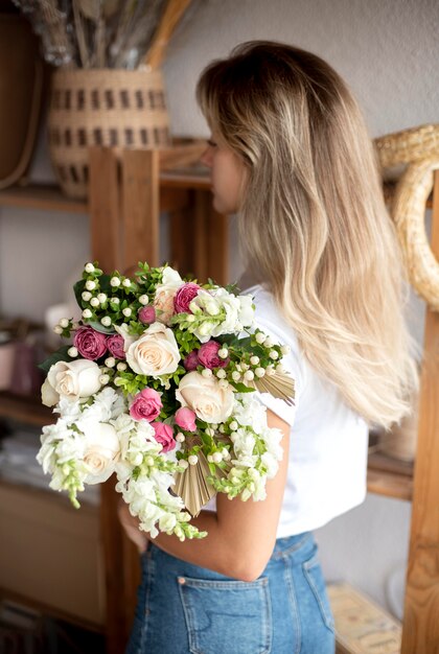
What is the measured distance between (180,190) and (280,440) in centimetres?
114

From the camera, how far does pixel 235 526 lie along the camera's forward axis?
107 cm

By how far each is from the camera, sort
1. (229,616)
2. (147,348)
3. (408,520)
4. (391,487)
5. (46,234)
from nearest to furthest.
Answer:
(147,348), (229,616), (391,487), (408,520), (46,234)

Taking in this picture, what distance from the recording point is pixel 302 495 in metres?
1.28

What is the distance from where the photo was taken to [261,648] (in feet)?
4.15

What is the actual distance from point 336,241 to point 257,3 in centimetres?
86

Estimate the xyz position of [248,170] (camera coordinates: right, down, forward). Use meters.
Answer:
(0.04, -0.24, 1.25)

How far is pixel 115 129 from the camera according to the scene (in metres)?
1.87

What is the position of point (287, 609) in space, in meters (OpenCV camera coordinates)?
(0.11, 0.44, 1.29)

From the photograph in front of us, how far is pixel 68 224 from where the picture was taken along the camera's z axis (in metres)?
2.44

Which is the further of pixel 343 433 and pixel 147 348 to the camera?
pixel 343 433

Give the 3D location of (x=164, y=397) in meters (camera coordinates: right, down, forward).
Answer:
(-0.07, 0.08, 0.98)

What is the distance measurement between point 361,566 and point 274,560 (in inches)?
34.5

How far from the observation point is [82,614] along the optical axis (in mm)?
2305

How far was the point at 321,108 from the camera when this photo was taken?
1199 mm

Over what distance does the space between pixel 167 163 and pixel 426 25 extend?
1.94 ft

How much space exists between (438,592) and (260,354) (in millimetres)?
781

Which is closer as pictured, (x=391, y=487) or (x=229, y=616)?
(x=229, y=616)

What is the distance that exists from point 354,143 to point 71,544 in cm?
145

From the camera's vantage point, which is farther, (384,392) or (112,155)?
(112,155)

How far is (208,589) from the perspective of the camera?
4.14 ft

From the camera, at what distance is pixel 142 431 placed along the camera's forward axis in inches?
35.7

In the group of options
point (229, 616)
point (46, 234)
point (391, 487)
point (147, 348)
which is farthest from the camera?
point (46, 234)
